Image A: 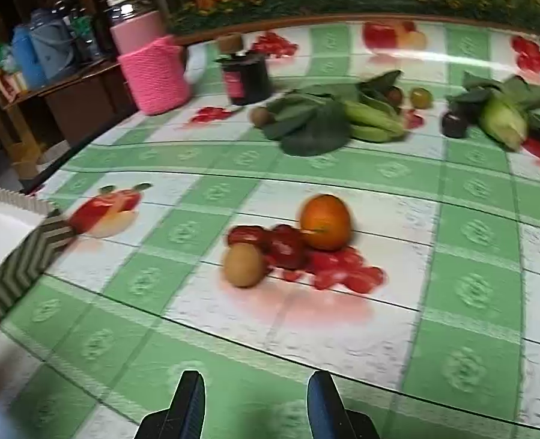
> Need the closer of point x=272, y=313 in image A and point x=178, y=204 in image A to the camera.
Point x=272, y=313 in image A.
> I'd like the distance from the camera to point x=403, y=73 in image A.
0.451 m.
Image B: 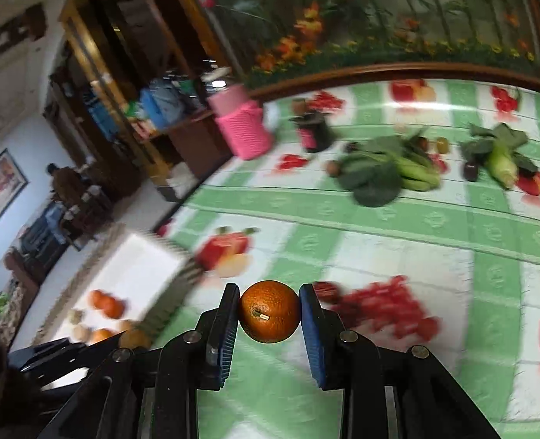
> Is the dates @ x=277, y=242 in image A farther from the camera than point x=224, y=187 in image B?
No.
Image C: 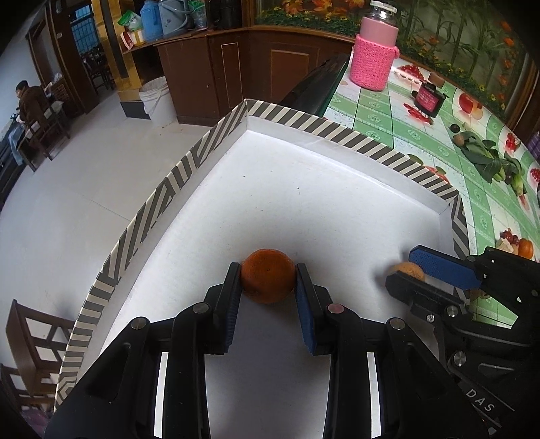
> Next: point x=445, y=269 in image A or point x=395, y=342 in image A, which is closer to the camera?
Point x=395, y=342 in image A.
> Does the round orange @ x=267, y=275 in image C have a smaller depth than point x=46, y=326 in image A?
Yes.
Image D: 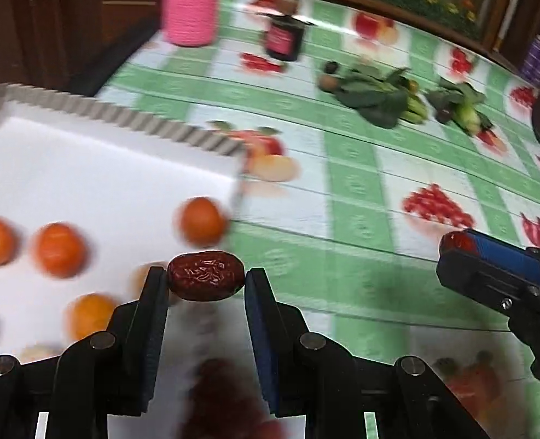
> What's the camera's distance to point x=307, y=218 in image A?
0.209 m.
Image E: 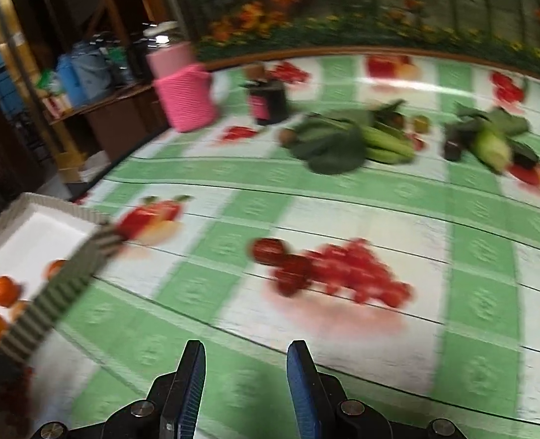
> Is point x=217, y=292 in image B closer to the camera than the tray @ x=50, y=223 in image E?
Yes.
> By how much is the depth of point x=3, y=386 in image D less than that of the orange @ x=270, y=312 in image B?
0.051 m.
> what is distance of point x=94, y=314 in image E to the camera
0.208 m.
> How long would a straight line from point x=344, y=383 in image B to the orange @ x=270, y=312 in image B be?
0.048 m.
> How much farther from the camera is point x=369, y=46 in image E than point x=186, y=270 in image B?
0.762 m.
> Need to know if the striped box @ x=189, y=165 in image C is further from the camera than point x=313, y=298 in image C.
Yes.
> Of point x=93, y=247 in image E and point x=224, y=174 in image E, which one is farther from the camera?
Point x=224, y=174 in image E.
